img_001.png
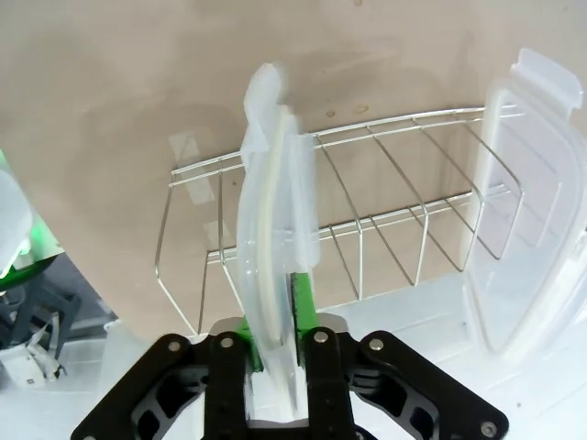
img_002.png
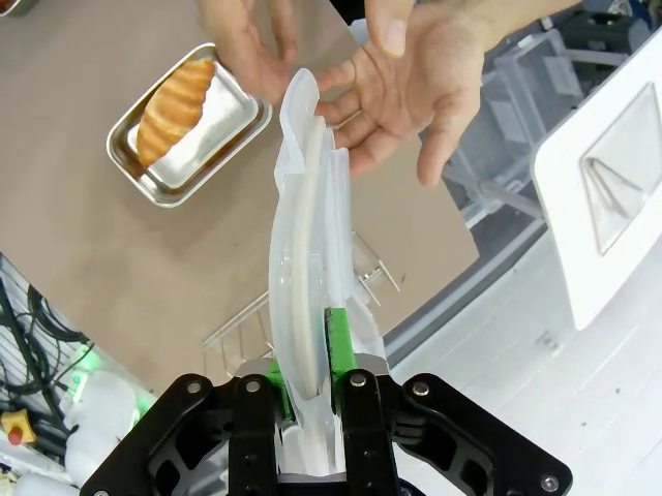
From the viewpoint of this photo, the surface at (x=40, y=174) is 39.8 cm away.
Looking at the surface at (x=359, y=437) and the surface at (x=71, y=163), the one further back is the surface at (x=71, y=163).
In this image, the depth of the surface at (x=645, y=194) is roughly 73.3 cm.
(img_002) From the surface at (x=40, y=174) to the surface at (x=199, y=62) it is 27.2 cm.
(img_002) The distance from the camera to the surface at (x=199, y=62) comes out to 37.1 cm.
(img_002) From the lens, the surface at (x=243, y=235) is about 51.7 cm away.
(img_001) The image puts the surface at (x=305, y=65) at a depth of 20.2 cm.
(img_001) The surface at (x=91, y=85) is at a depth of 18.2 cm.
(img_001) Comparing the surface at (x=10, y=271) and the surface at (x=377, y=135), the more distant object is the surface at (x=10, y=271).
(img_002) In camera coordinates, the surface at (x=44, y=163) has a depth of 39.4 cm.
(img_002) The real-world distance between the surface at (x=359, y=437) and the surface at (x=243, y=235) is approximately 45.7 cm.
